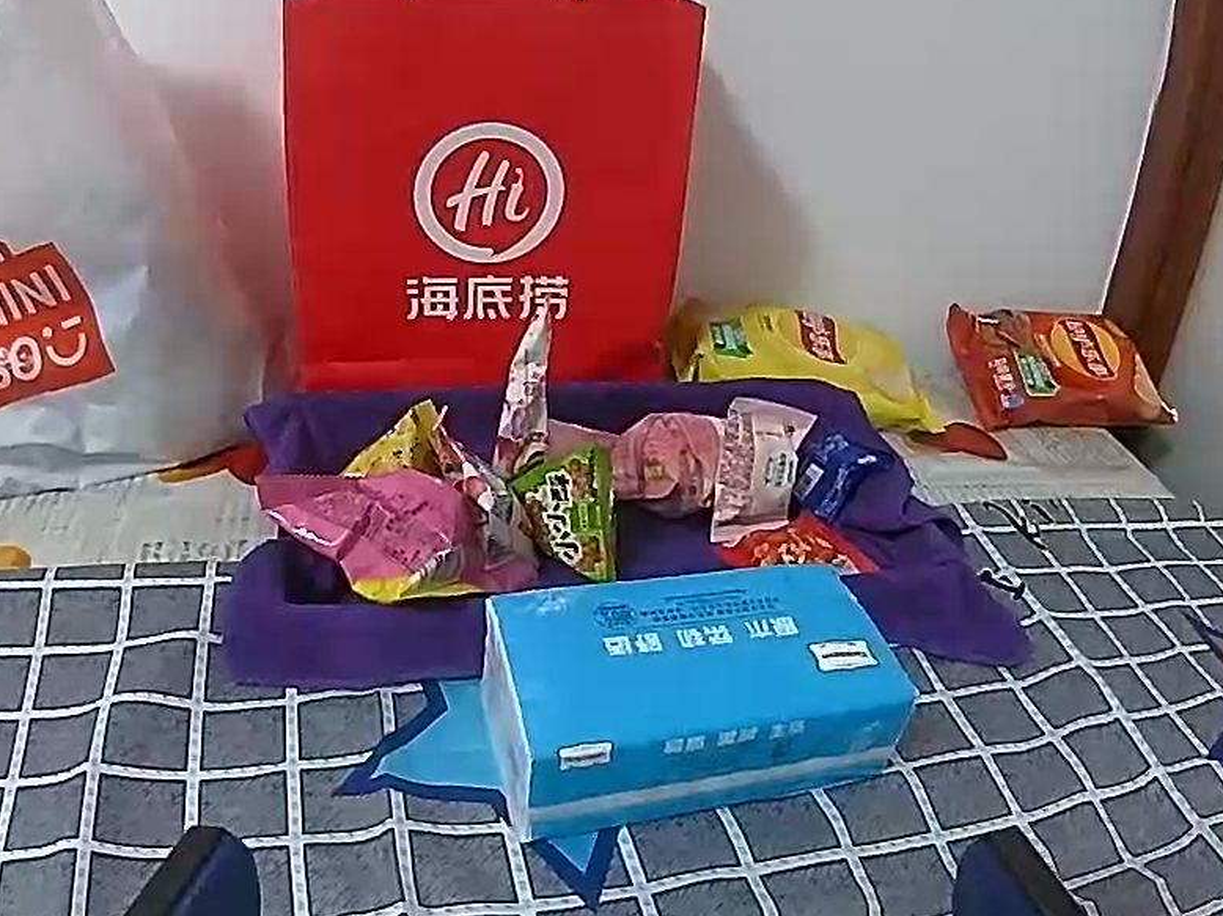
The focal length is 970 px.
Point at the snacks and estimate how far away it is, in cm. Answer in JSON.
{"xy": [561, 494], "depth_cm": 47.0}
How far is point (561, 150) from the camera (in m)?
0.501
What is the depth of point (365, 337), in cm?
55.2
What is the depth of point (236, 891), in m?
0.104
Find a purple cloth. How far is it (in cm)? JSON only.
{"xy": [326, 643], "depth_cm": 39.9}
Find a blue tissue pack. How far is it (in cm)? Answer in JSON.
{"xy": [695, 698], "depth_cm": 34.8}
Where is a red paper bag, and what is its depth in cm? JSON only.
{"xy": [491, 179], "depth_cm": 50.7}
